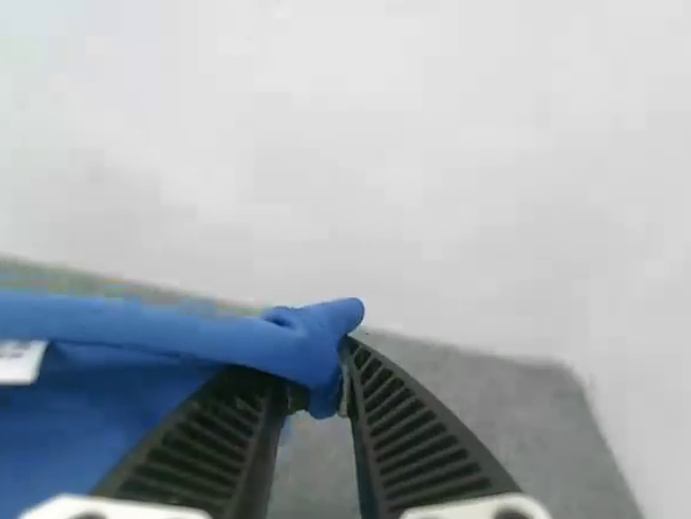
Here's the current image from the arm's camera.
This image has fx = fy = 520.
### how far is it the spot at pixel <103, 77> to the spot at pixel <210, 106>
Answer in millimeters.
88 mm

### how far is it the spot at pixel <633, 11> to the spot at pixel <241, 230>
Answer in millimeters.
411 mm

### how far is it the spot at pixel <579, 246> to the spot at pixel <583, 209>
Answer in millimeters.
51 mm

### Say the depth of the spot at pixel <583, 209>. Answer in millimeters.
559 mm

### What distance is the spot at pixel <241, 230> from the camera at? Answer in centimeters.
55.3 cm

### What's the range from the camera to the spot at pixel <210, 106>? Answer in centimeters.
47.3 cm

